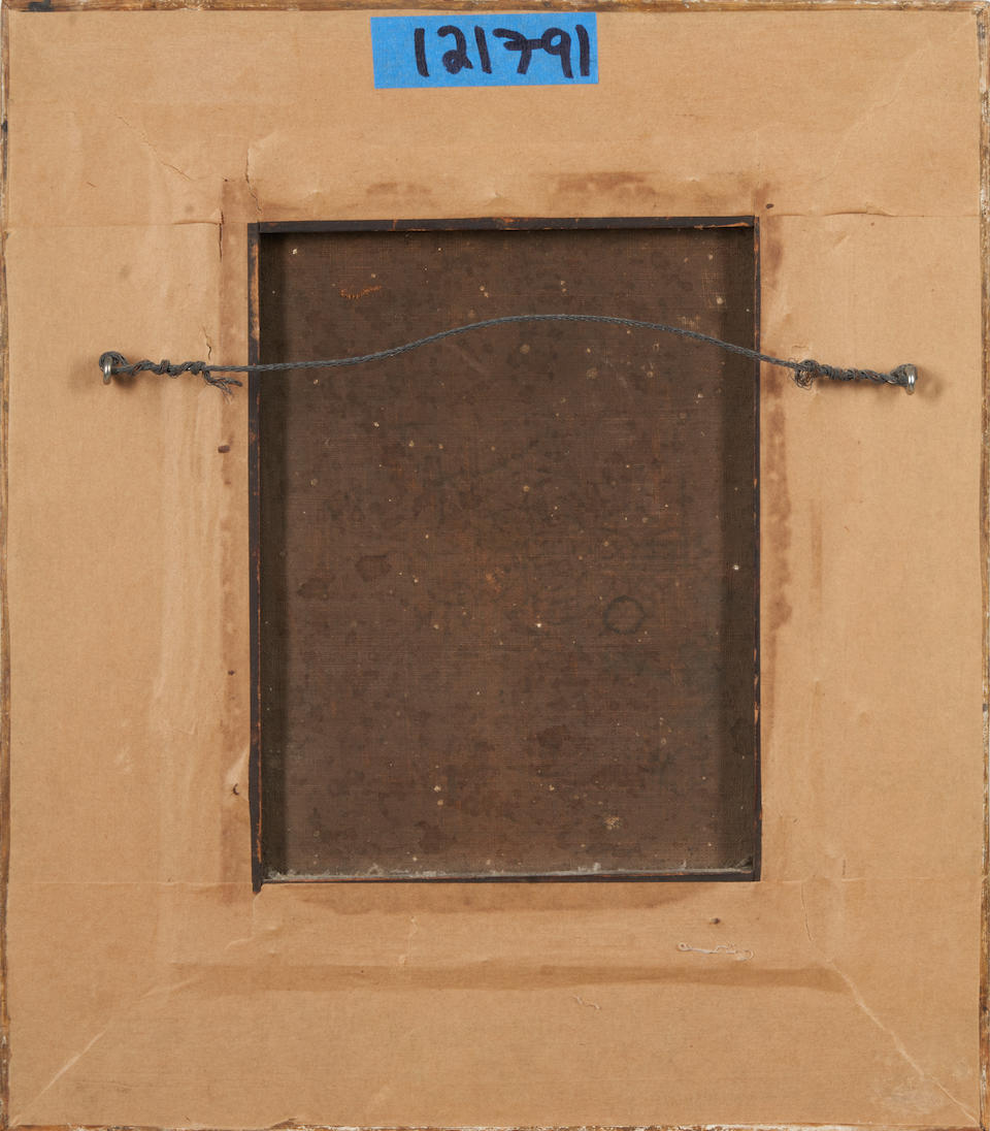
The image puts the hanging wire near (x=224, y=382) at a depth of 434 mm.
The spot at (x=503, y=417) is at a depth of 440 mm.
The hanging wire near (x=224, y=382) and the rectangular opening in backing near (x=505, y=554) are 116 mm apart.
From the lens, the rectangular opening in backing is about 442 mm away.
The blue paper label sits 434 mm from the camera.
The distance from the camera to the spot at (x=877, y=725) is 435 mm.
